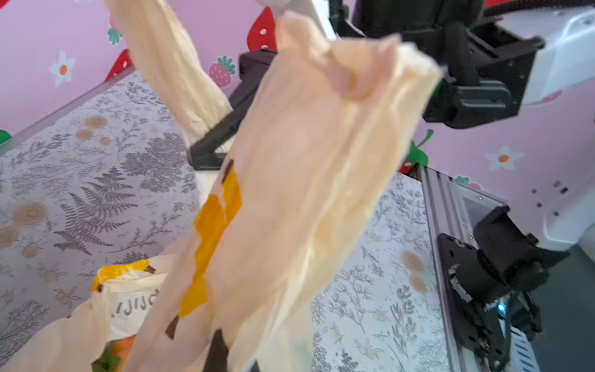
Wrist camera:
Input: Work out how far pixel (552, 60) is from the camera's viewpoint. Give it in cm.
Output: Looks like 28.0cm.
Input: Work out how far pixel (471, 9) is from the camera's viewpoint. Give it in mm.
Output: Around 239mm.
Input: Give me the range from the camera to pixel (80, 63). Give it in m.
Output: About 0.542m.
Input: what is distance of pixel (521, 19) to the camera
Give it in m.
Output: Around 0.300m.
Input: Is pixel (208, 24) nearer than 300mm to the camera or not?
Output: No.
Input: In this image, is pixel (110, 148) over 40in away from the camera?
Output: No.
